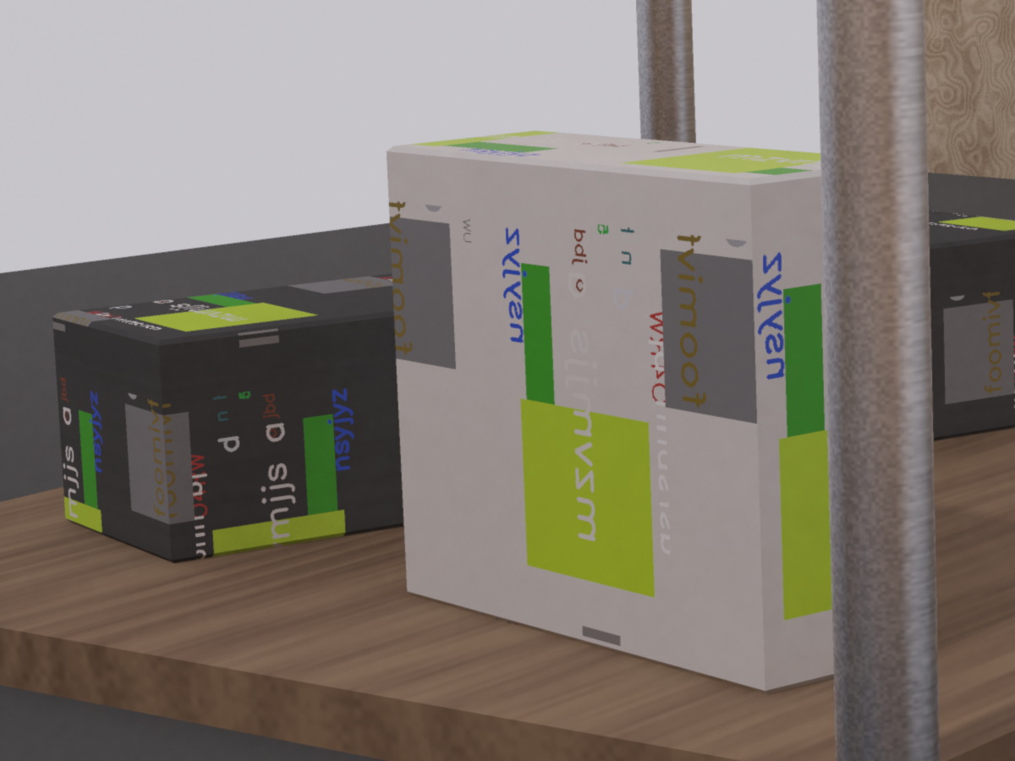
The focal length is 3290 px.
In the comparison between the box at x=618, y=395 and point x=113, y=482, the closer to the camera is the box at x=618, y=395.
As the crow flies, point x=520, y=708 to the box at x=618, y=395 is 5 centimetres.
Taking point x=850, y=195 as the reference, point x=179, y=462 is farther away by 16 centimetres.
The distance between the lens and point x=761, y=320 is 44 centimetres.
